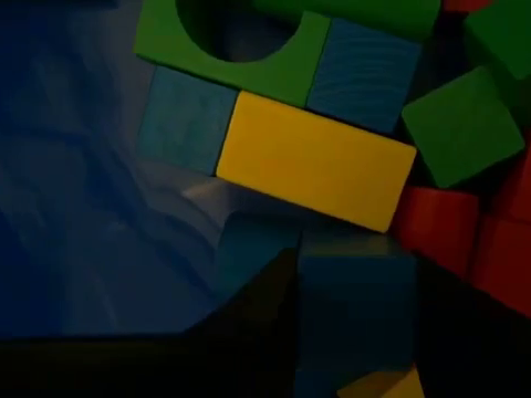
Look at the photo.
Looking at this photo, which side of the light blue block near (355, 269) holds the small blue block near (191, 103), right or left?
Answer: Left.
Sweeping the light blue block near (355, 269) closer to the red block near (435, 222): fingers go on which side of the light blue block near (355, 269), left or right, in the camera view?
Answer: Left.
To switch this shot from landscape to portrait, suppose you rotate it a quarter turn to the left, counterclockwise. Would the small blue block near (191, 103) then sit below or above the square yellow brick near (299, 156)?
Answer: Below.
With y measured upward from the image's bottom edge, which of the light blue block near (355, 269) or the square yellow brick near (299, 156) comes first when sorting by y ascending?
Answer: The light blue block.
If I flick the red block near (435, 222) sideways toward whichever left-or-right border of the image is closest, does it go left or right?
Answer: Right.
